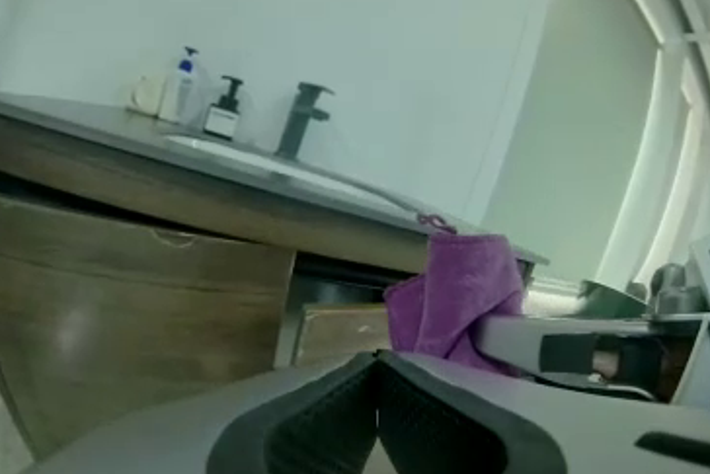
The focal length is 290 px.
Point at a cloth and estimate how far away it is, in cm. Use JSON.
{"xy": [459, 291], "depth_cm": 16.9}
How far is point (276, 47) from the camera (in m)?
0.65
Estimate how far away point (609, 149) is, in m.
1.51
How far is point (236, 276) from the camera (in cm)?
29.3
